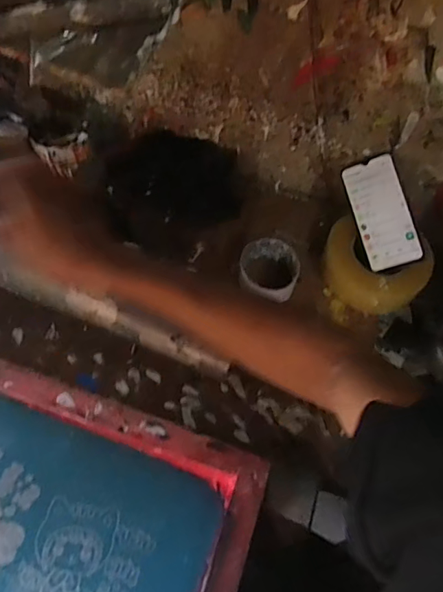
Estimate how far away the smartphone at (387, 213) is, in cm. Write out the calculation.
Opposite edges: (364, 161), (399, 268)
Physical size parallel to the image plane ≈ 15.3 cm
Size in pixels = √((399 − 364)² + (268 − 161)²) = 113 px
Focal length ≈ 490 px
Depth = focal length × physical size / size in pixels = 490 × 15.3 / 113 = 66.3 cm
